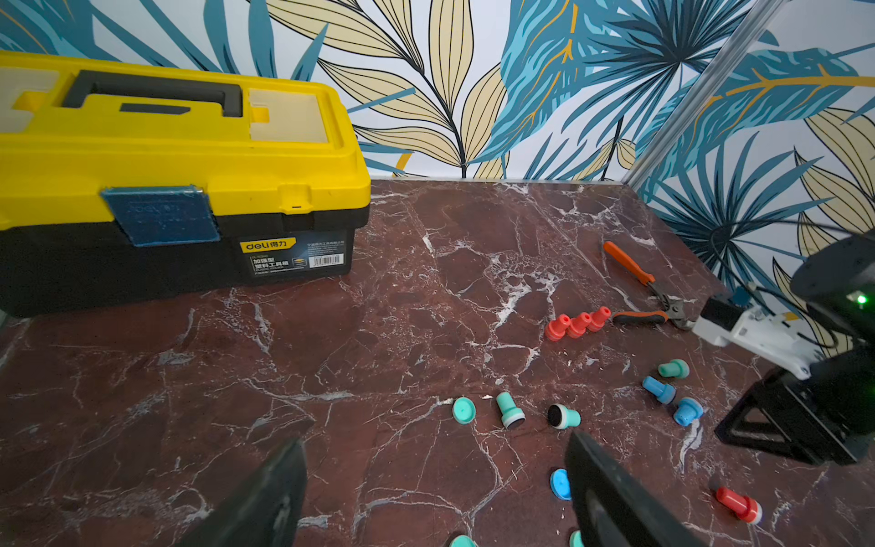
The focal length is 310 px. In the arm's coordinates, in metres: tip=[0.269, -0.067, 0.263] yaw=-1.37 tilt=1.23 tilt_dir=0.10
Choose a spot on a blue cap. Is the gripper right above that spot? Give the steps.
Blue cap: at (557, 488)
Where the gripper would land: (361, 529)
Offset right in the picture: about 0.203 m
Offset up in the picture: about 0.036 m
Picture right, in the arm's axes = (cos(yaw), sin(yaw)) = (cos(-1.37), sin(-1.37)) = (0.199, -0.980)
Picture up, in the arm's axes = (-sin(yaw), cos(yaw)) = (0.980, 0.199)
Move = offset right * picture right + offset up * picture up = 0.203 * (0.199, -0.980) + 0.036 * (0.980, 0.199) = (0.076, -0.192) m
Goal = tip + move = (0.269, -0.067) + (0.076, -0.192) = (0.345, -0.259) m
Length of the move = sqrt(0.076^2 + (-0.192)^2) = 0.206 m
Lined up (within 0.02 m)? 0.206 >= 0.02, so no
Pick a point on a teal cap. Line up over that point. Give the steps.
Teal cap: at (463, 407)
Where the gripper would land: (361, 529)
Offset right in the picture: about 0.099 m
Offset up in the picture: about 0.107 m
Picture right, in the arm's axes = (cos(yaw), sin(yaw)) = (cos(-1.37), sin(-1.37)) = (0.199, -0.980)
Picture up, in the arm's axes = (-sin(yaw), cos(yaw)) = (0.980, 0.199)
Move = offset right * picture right + offset up * picture up = 0.099 * (0.199, -0.980) + 0.107 * (0.980, 0.199) = (0.125, -0.076) m
Goal = tip + move = (0.269, -0.067) + (0.125, -0.076) = (0.394, -0.143) m
Length of the move = sqrt(0.125^2 + (-0.076)^2) = 0.146 m
Lined up before the move (within 0.02 m)? 0.146 >= 0.02, so no
